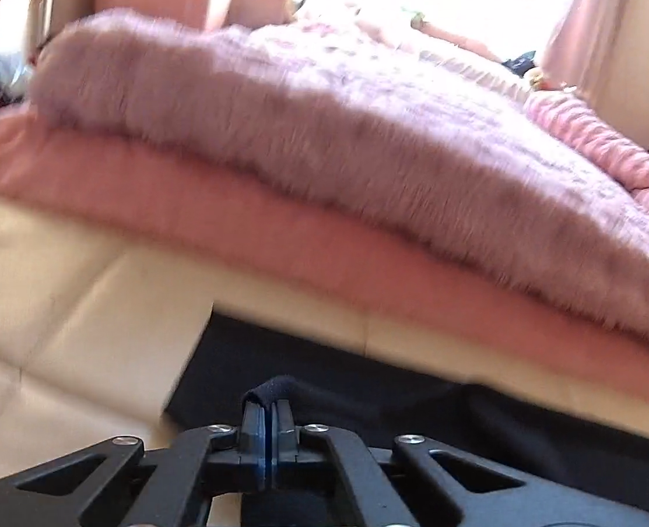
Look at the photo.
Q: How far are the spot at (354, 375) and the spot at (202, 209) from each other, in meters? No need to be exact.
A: Close to 0.20m.
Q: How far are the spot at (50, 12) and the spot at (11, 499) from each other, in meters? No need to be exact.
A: Close to 1.60m.
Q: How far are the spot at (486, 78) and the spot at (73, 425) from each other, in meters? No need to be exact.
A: Close to 2.19m.
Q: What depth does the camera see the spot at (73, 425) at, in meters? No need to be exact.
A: Roughly 0.19m from the viewpoint.
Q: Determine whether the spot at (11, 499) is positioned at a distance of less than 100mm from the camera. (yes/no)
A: yes
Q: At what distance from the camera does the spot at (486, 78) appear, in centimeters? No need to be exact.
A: I'd estimate 190cm.
